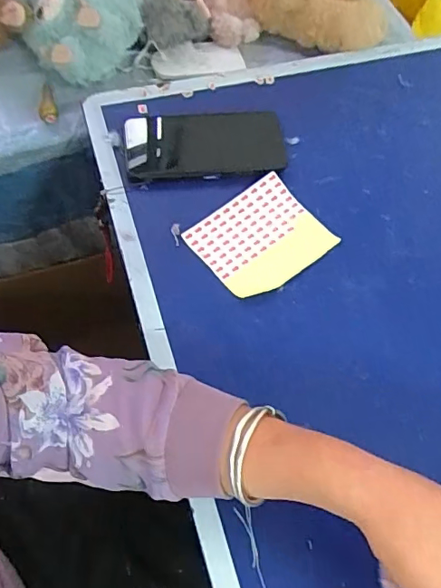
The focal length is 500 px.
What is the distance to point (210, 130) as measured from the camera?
1.763 feet

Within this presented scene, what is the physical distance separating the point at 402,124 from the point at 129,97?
0.30m

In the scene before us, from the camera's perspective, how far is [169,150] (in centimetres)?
53.5

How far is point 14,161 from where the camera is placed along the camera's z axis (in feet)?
1.73

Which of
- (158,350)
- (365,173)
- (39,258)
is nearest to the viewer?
(158,350)

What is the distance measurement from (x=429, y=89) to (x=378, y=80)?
57 mm

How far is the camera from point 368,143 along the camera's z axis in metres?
0.56

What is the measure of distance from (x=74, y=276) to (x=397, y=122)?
541 mm

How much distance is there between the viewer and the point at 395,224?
0.52 metres

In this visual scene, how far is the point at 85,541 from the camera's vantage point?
0.44 m

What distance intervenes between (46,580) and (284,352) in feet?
0.96

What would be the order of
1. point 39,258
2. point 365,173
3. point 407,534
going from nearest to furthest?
point 407,534 < point 365,173 < point 39,258

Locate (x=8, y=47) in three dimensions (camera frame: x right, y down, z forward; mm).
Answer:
(-237, -275, 553)

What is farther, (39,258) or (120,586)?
(39,258)

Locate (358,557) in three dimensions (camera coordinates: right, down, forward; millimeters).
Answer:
(102, 198, 383)

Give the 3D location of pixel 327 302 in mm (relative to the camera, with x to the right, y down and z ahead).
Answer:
(97, 8, 470)

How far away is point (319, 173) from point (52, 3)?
1.117ft

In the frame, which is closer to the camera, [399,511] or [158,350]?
[399,511]

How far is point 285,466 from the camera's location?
32.2cm

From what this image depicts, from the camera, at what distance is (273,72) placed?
23.45 inches

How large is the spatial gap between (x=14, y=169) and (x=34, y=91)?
0.09m

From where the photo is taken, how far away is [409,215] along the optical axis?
0.53m

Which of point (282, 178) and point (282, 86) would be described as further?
point (282, 86)
